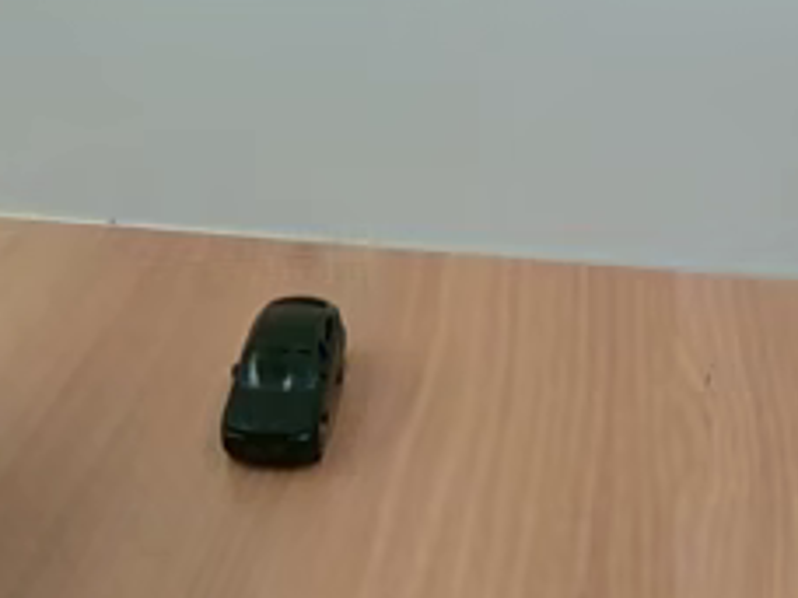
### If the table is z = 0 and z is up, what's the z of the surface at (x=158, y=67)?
6.0 cm.

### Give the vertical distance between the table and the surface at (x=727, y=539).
0.0 cm.

